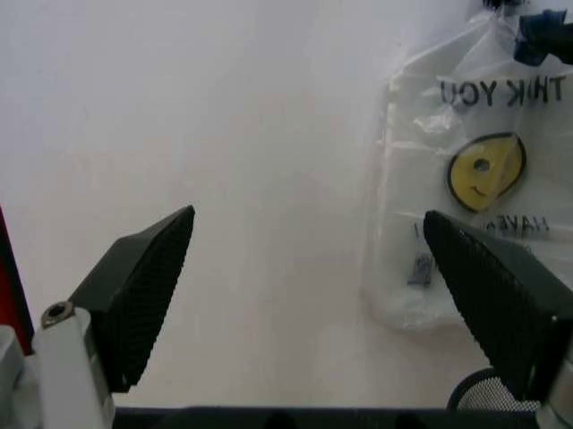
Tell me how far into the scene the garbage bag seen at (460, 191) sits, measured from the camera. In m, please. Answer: 0.424 meters
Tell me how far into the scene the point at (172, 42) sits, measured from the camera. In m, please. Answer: 0.423 meters
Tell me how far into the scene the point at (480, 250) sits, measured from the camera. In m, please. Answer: 0.093 meters
